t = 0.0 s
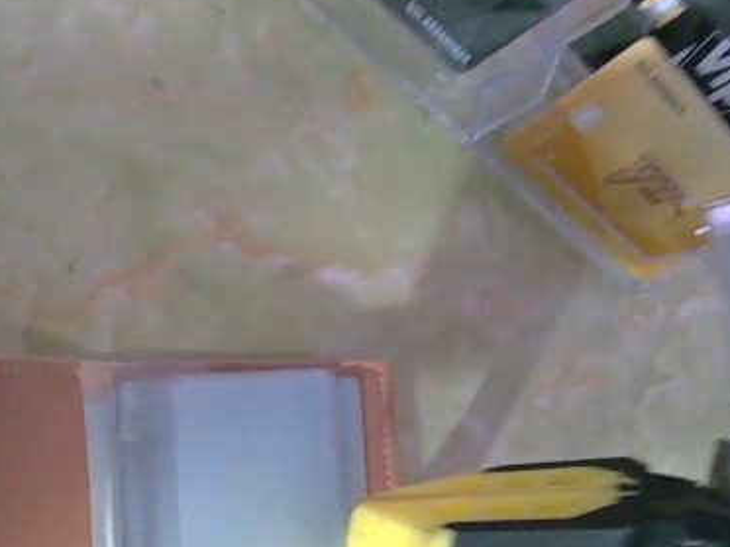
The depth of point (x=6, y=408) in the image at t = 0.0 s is 16 cm.
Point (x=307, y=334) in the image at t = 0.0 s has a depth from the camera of 21 cm.
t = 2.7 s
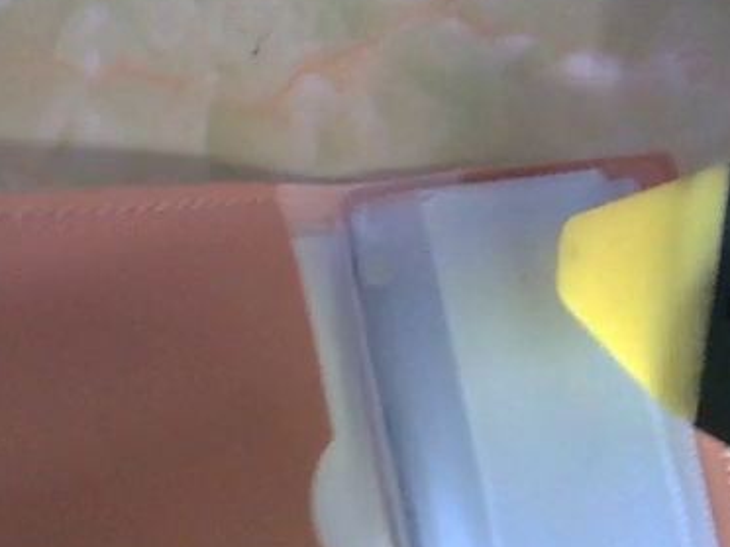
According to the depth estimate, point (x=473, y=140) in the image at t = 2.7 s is 16 cm from the camera.
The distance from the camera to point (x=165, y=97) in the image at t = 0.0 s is 20 cm.
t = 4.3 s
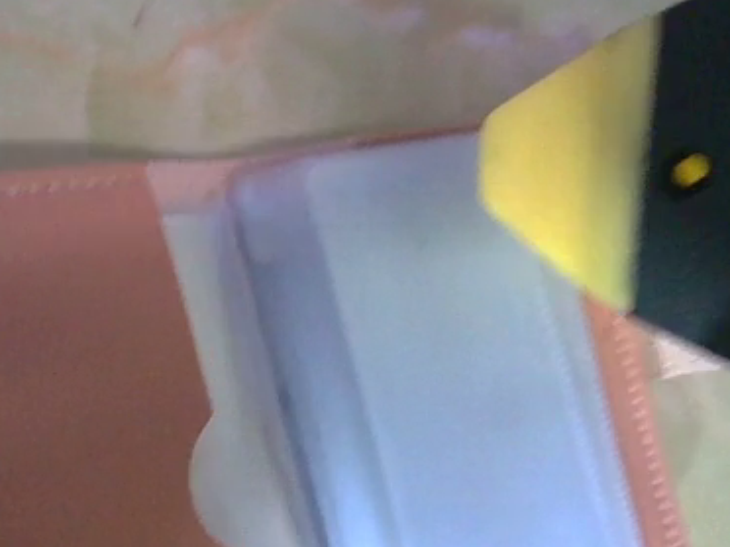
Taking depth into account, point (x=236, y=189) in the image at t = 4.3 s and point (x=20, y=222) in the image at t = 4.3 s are 5 cm apart.
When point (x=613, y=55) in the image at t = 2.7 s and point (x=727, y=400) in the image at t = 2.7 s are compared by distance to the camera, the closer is point (x=727, y=400) in the image at t = 2.7 s.
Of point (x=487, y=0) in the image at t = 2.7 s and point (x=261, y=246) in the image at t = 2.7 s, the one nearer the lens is point (x=261, y=246) in the image at t = 2.7 s.
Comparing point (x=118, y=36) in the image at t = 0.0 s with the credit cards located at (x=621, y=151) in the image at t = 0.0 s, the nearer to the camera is point (x=118, y=36) in the image at t = 0.0 s.
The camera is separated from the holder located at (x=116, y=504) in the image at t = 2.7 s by 10 cm.
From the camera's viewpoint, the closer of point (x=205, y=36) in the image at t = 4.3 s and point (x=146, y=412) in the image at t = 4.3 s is point (x=146, y=412) in the image at t = 4.3 s.
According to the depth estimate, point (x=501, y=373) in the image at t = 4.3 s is 15 cm from the camera.
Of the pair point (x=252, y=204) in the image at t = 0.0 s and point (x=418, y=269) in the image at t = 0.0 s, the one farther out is point (x=418, y=269) in the image at t = 0.0 s.
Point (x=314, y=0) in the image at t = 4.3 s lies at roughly 15 cm from the camera.
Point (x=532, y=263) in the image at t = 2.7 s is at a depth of 15 cm.
